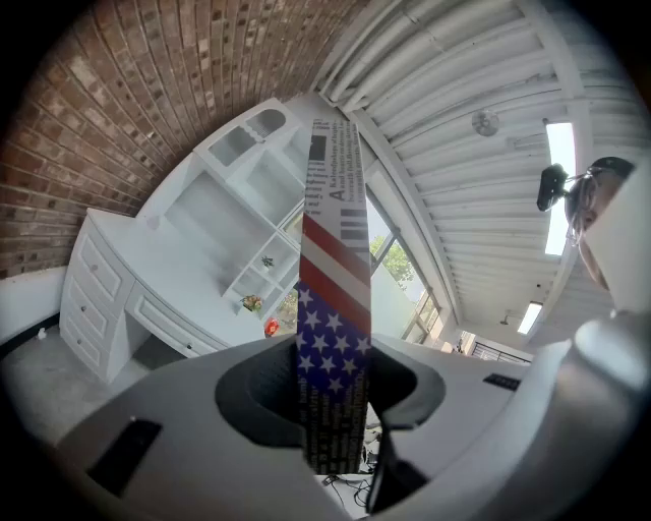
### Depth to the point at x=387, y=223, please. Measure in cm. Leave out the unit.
216

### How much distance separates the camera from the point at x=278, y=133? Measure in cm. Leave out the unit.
77

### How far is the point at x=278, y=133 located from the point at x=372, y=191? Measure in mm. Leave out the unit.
1488

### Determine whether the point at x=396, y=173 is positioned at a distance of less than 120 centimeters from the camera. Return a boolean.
False

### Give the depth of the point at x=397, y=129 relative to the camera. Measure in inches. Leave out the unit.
51

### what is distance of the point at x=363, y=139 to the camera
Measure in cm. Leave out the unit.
146

